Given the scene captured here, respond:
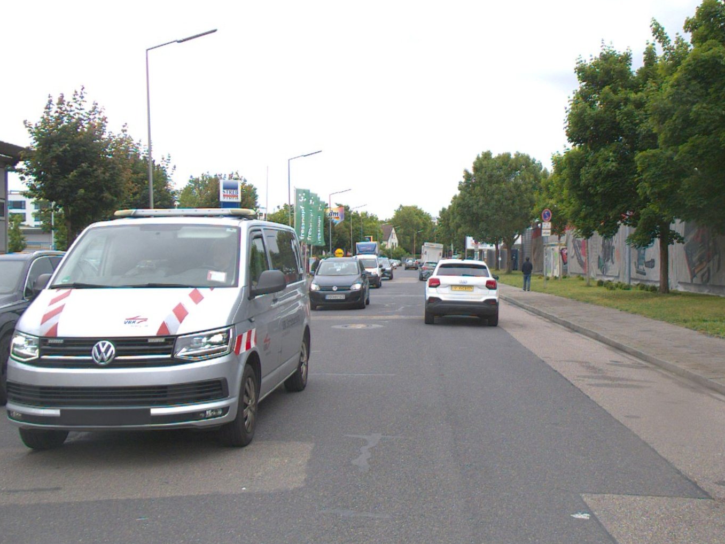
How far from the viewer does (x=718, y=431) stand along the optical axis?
26.6 ft

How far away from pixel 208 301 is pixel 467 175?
230 feet

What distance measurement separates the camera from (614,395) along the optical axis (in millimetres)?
10129

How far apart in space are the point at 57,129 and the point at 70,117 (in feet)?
1.74

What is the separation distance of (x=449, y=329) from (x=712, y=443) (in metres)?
11.4

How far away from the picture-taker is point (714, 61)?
20.4 m

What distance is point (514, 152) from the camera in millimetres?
76842

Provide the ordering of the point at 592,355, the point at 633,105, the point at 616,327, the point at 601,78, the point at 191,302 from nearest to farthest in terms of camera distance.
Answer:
the point at 191,302, the point at 592,355, the point at 616,327, the point at 633,105, the point at 601,78

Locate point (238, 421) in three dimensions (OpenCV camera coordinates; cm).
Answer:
(-103, 119, 728)

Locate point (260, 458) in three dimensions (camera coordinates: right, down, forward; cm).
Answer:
(-81, 142, 699)

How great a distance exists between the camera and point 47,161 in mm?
26685

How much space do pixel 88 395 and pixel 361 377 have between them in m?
4.87

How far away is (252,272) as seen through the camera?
788 centimetres

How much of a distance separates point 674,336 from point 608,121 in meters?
14.3

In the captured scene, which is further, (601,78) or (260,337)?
(601,78)

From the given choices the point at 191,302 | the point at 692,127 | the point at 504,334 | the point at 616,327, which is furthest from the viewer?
the point at 692,127

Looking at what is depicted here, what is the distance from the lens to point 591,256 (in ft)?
177

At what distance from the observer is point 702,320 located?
65.2ft

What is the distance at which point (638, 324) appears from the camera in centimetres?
1985

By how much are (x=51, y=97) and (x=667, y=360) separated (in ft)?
69.0

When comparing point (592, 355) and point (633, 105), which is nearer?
point (592, 355)

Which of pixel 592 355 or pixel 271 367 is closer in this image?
pixel 271 367

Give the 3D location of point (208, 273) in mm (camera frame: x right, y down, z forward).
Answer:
(-1856, 14, 10626)
